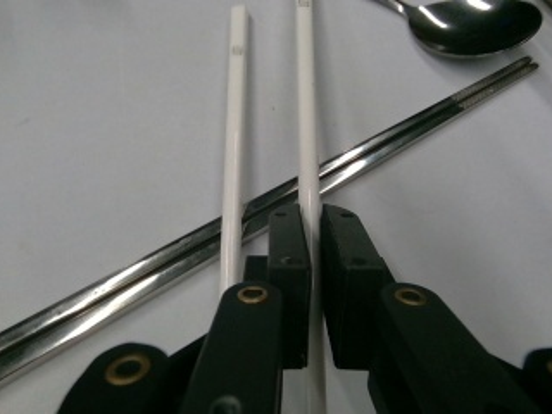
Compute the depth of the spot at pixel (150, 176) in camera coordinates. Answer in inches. 6 in
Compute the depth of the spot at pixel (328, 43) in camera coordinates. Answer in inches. 7 in
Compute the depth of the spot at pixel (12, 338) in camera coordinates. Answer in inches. 5 in
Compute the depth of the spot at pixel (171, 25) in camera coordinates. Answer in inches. 7 in
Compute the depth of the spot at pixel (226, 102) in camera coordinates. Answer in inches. 6 in
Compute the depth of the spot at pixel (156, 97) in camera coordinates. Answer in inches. 6 in
